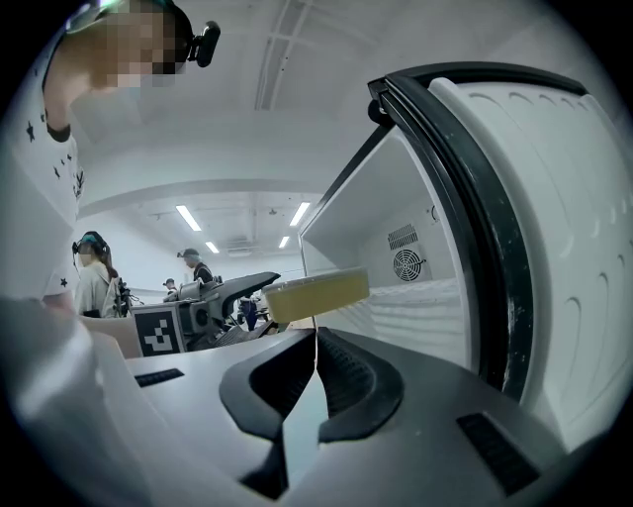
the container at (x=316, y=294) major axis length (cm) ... 14
